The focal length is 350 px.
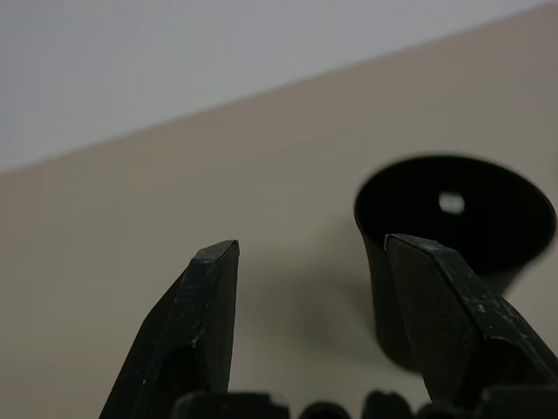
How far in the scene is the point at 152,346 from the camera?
0.06 metres

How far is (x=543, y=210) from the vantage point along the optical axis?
0.14 metres

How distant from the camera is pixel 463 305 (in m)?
0.07

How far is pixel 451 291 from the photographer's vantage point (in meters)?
0.07

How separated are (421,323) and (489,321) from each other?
0.79 inches

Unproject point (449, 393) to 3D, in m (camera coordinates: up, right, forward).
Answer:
(-0.037, 0.035, 0.070)

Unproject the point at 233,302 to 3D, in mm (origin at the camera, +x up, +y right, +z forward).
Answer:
(-23, -11, 87)

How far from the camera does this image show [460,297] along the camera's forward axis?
6.7 centimetres

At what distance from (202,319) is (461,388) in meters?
0.05

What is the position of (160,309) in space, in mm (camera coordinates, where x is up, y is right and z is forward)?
(-19, -22, 66)

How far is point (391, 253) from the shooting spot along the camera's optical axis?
0.10 metres

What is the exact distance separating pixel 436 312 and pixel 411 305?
0.01 meters

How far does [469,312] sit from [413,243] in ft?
0.08

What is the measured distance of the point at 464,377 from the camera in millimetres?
66

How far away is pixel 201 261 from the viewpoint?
7.7cm

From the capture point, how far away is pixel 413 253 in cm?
8.6

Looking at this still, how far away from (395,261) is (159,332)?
6.8cm
